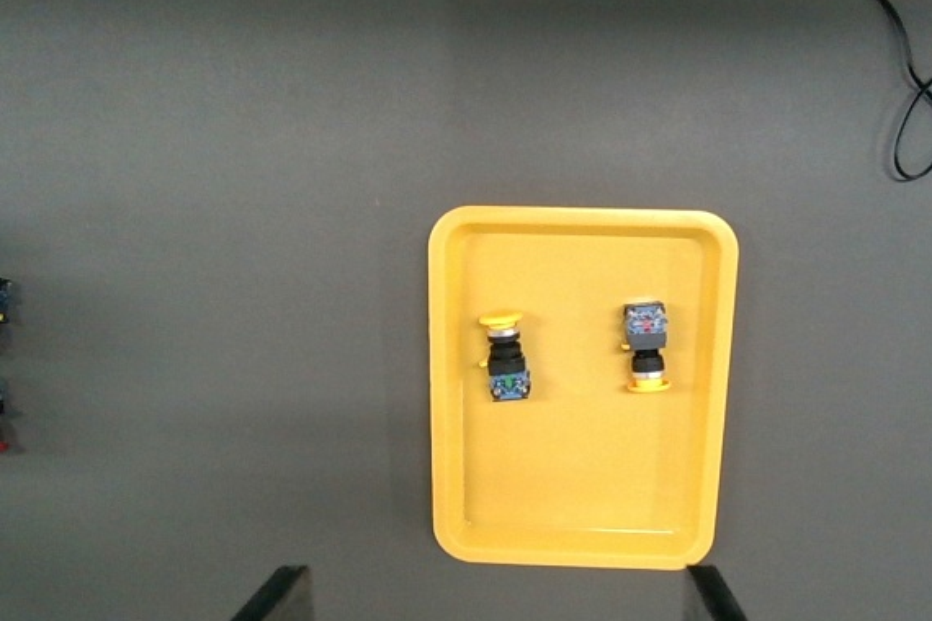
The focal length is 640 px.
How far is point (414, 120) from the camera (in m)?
0.55
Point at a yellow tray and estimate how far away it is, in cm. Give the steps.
Position in the image: (591, 473)
Edge pixels: (575, 564), (584, 210)
Span in the image = sqrt((584 - 575)^2 + (564 - 210)^2) = 354 px
Actual span: about 33.1 cm
Distance = focal length * actual span / span in the image = 640 * 33.1 / 354 = 59.8 cm
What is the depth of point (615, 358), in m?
0.59
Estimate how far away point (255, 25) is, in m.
0.54
